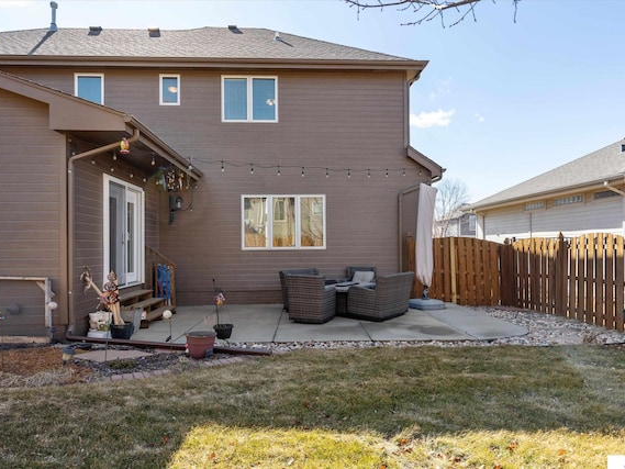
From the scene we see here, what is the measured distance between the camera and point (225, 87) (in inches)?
351

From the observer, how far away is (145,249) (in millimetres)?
7915

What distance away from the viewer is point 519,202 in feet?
45.6

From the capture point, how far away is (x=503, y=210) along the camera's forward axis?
15694 mm

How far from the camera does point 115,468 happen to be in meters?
2.35

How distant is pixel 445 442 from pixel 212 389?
195 centimetres

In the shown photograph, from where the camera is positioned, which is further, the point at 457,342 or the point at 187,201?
the point at 187,201

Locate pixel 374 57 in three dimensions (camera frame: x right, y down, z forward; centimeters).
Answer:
(135, -388, 915)

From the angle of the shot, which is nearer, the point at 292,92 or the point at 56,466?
the point at 56,466

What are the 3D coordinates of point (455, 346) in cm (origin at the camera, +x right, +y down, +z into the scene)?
(179, 141, 525)

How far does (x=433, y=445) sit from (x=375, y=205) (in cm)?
680

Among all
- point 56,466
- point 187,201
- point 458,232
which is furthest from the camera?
point 458,232

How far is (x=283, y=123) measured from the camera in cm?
901

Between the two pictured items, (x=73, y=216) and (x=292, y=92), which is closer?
(x=73, y=216)

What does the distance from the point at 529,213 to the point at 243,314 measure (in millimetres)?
10775

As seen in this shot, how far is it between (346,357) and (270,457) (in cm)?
225

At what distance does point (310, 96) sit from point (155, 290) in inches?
204

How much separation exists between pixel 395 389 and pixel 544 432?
3.76 feet

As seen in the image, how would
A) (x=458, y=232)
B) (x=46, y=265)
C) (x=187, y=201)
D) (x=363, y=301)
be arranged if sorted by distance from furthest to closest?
(x=458, y=232) → (x=187, y=201) → (x=363, y=301) → (x=46, y=265)

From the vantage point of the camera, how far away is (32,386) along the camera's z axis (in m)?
3.68

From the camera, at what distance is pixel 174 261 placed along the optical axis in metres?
8.80

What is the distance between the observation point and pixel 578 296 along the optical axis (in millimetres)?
6866

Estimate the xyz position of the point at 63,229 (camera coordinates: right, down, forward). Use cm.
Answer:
(-321, -7, 534)
